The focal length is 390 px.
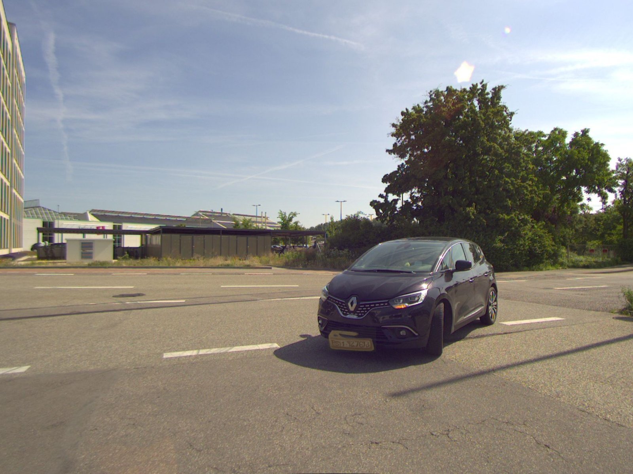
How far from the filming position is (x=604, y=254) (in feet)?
101

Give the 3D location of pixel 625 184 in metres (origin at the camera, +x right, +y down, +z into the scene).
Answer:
(31.35, -4.93, 35.36)

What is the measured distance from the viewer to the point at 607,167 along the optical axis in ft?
112

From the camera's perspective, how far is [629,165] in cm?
3394

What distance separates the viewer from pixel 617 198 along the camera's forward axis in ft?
119

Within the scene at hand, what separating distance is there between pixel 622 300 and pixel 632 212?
122ft

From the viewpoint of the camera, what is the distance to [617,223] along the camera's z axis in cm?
3616

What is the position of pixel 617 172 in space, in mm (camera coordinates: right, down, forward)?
(31322, -6247, 36225)

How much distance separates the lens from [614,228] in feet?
112

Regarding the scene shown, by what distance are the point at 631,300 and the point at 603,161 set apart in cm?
3430

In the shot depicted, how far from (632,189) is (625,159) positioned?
2797mm

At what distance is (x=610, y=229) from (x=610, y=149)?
8.69 meters

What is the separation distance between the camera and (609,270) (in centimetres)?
1575

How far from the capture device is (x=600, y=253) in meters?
31.1

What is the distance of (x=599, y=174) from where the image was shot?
34.7 meters

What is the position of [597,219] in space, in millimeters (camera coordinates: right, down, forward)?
(48205, -2838, 59807)
